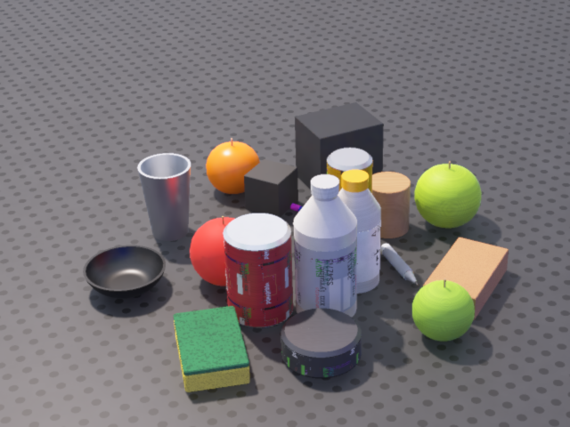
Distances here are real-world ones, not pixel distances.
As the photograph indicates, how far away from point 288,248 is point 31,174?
0.514 meters

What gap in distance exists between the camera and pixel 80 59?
6.280 ft

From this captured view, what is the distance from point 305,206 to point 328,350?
0.527 ft

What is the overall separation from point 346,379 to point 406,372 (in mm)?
64

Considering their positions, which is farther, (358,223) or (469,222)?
(469,222)

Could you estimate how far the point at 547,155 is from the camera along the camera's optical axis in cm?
157.0

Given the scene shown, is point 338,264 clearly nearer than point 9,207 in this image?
Yes

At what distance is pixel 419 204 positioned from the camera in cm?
138.7

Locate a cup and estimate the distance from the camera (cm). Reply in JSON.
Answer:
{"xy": [166, 194], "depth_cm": 135.8}

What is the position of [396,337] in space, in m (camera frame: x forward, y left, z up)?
(1.218, -0.122, -0.136)

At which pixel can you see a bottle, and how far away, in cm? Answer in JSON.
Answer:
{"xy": [325, 250], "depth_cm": 118.8}

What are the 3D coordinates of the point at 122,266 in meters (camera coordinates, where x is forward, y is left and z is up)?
(1.339, 0.195, -0.064)

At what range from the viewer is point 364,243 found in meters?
1.258

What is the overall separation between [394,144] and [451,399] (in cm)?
56.3

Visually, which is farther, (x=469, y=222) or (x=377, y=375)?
(x=469, y=222)

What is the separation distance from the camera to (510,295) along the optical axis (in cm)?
128.0

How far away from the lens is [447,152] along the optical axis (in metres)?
1.585

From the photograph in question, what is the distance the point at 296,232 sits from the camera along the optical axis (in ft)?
3.944

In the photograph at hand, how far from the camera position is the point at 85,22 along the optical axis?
206.3cm
